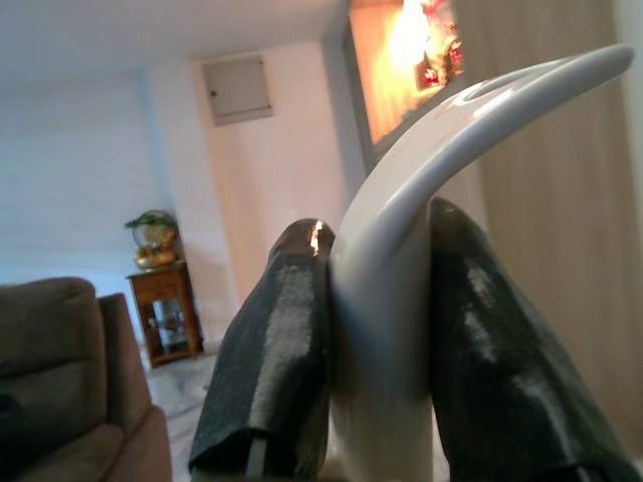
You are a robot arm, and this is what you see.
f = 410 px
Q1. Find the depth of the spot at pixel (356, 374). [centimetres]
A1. 7.3

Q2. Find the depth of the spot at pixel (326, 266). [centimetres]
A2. 7.4

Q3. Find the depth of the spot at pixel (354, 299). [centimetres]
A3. 6.7

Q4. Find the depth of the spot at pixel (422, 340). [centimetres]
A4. 7.0

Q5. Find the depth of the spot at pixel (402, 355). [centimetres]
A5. 7.0

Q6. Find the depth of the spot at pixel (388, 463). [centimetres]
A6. 8.4

